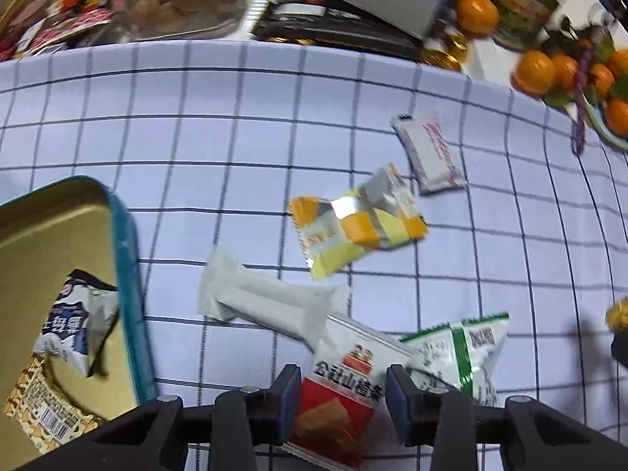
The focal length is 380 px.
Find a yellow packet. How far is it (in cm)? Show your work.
Pixel: (375, 215)
Opposite edges: (301, 241), (412, 196)
Size in the image = sqrt((412 - 301)^2 + (241 - 196)^2) = 120 px
Real size: about 7.4 cm
Depth = focal length * real size / size in the image = 380 * 7.4 / 120 = 23.4 cm
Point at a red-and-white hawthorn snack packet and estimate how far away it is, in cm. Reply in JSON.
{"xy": [344, 383], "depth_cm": 18.5}
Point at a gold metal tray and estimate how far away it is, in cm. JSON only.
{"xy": [70, 231], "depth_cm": 20.6}
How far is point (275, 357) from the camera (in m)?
0.203
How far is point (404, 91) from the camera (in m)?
0.243
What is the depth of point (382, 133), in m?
0.251
